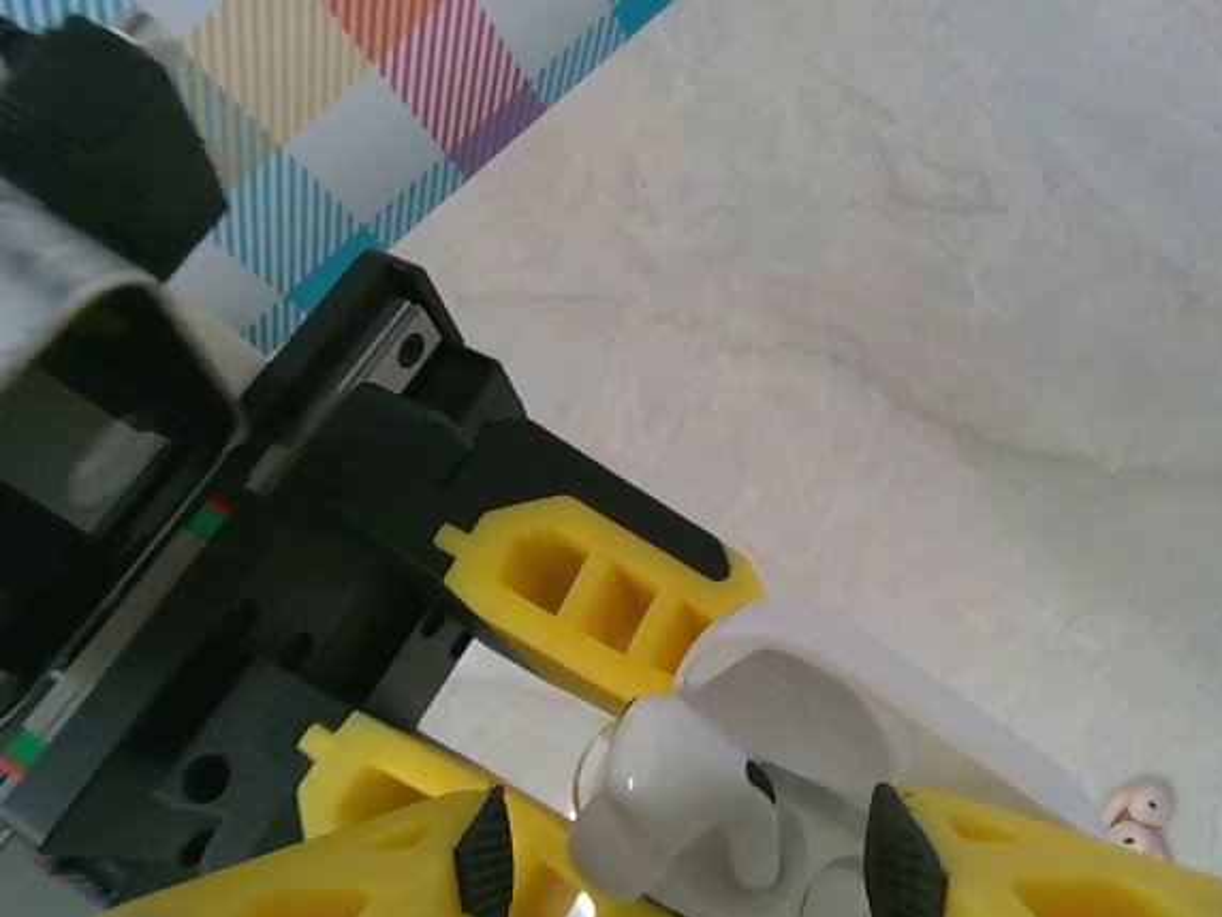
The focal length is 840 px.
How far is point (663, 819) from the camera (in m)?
0.09
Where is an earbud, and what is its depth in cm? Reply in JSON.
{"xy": [663, 781], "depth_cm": 9.3}
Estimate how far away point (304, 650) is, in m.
0.12
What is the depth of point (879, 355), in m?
0.44
